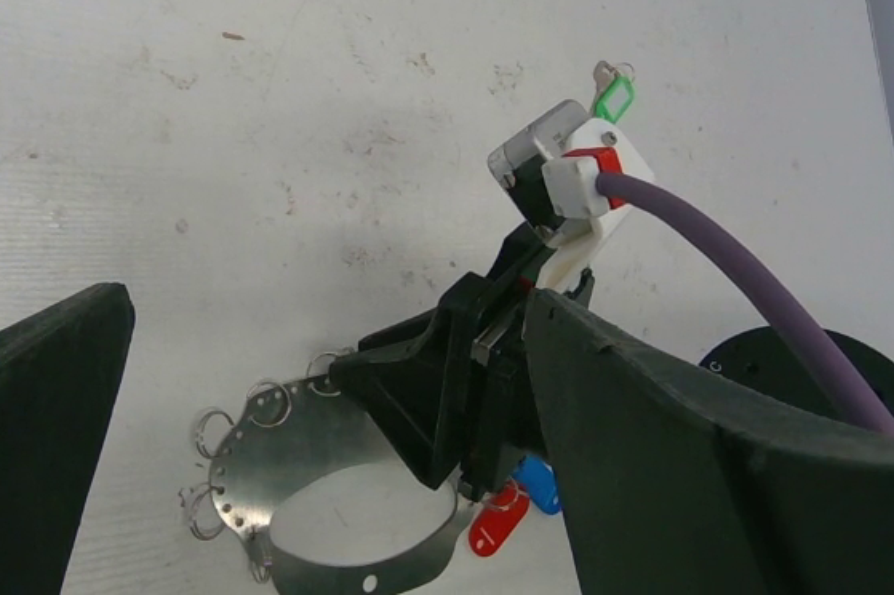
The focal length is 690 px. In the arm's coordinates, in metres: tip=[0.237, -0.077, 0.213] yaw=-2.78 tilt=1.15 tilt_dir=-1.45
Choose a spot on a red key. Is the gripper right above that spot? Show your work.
Red key: pixel (496, 522)
Spot straight below the gripper: (131, 331)
Offset right in the image ≈ 0.215 m
Offset up in the image ≈ -0.104 m
Image right, in the arm's axes = (cos(yaw), sin(yaw)) = (cos(-2.78), sin(-2.78)) = (-0.935, -0.354)
Image up, in the arm's axes = (-sin(yaw), cos(yaw)) = (0.354, -0.935)
Move = offset right × image right + offset up × image up = 0.215 × (-0.935, -0.354) + (-0.104) × (0.354, -0.935) = (-0.238, 0.021) m
Target = tip + move = (0.237, -0.077) + (-0.238, 0.021) = (-0.001, -0.056) m
Length of the move = √((-0.238)² + 0.021²) = 0.239 m
Lined up (within 0.02 m)? 0.239 ≥ 0.02, so no
